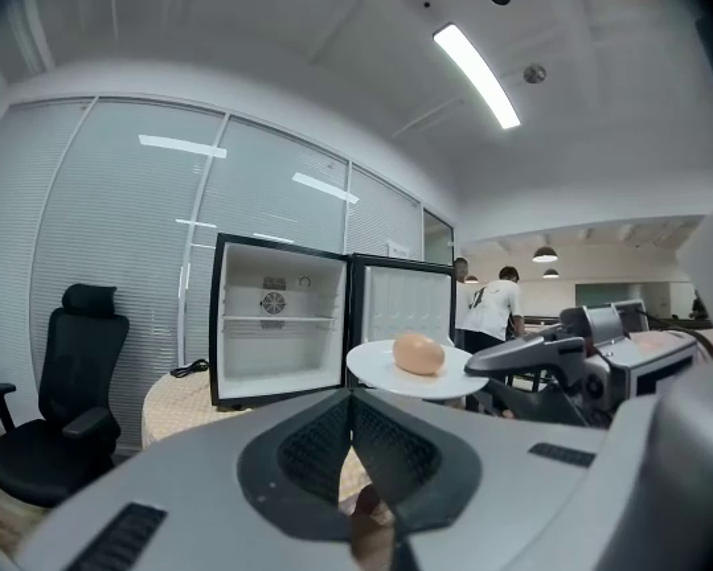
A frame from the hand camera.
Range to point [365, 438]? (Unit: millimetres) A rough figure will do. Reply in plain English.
87 mm.
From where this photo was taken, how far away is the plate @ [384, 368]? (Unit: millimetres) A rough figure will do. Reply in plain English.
190 mm, roughly.
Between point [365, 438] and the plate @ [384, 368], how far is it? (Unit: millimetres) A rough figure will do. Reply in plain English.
Roughly 105 mm in a straight line.
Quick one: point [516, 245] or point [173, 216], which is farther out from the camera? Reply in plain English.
Point [516, 245], by depth.
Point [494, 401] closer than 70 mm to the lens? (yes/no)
no
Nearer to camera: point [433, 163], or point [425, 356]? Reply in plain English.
It looks like point [425, 356] is nearer.
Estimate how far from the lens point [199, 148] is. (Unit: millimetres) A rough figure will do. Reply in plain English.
939 mm or so.
